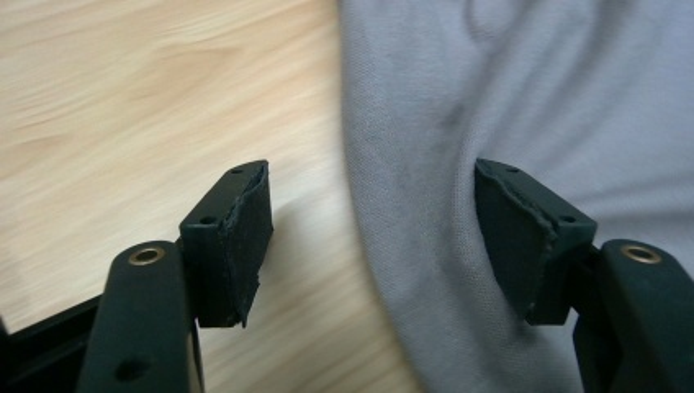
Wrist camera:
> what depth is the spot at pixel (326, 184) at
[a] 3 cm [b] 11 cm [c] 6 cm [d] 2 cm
b
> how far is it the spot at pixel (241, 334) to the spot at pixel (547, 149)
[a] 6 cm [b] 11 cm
b
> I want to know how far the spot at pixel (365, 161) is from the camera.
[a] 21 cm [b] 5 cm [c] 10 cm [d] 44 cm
c
